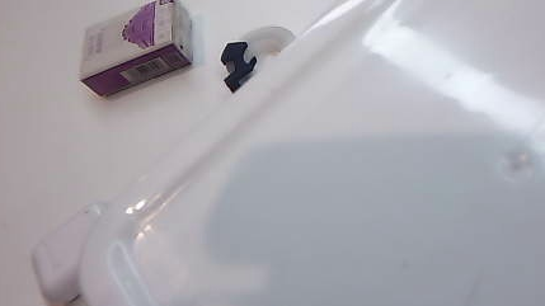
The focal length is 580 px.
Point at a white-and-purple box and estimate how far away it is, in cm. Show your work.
Position in the image: (146, 42)
Opposite edges: (81, 69), (190, 25)
Span in pixels = sqrt((190 - 81)**2 + (69 - 25)**2) = 118 px
Real span ~ 8.2 cm
Depth = focal length * real span / span in pixels = 580 * 8.2 / 118 = 40.3 cm
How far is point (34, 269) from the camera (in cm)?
32.7
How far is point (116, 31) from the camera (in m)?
0.41
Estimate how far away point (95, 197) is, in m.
0.37
